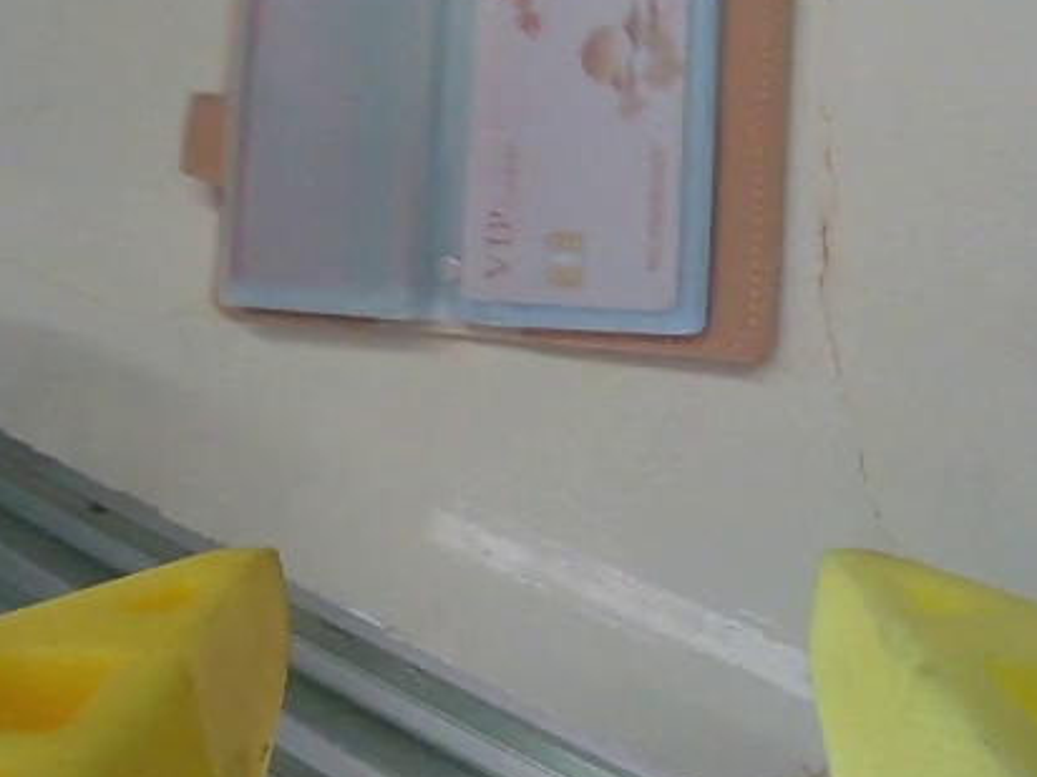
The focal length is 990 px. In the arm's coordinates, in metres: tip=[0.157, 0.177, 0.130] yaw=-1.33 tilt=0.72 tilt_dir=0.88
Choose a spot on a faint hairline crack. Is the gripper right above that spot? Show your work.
Faint hairline crack: at (831, 209)
Where the gripper would land: (825, 459)
Offset right in the picture ≈ 0.003 m
Offset up in the picture ≈ 0.050 m
Picture right, in the arm's axes = (cos(yaw), sin(yaw)) = (cos(-1.33), sin(-1.33)) = (0.238, -0.971)
Picture up, in the arm's axes = (-sin(yaw), cos(yaw)) = (0.971, 0.238)
Move = offset right × picture right + offset up × picture up = 0.003 × (0.238, -0.971) + 0.050 × (0.971, 0.238) = (0.049, 0.009) m
Goal = tip + move = (0.157, 0.177) + (0.049, 0.009) = (0.206, 0.186) m
Length of the move = √(0.049² + 0.009²) = 0.050 m
Lined up (within 0.02 m)? 0.050 ≥ 0.02, so no
